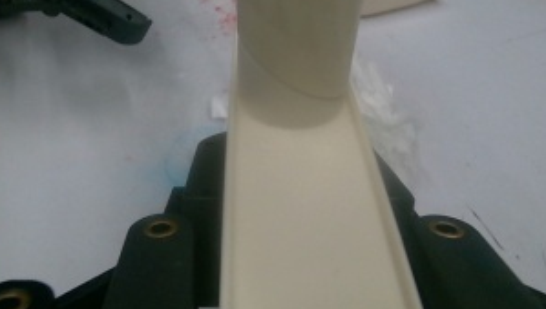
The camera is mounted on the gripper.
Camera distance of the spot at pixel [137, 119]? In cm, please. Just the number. 21.4
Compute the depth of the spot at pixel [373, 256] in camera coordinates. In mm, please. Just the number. 72
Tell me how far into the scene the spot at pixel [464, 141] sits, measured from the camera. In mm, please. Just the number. 224
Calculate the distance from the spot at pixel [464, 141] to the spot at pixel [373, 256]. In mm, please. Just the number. 178
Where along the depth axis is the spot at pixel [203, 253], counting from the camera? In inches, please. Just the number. 3.0
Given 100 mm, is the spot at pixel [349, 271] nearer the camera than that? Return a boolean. true
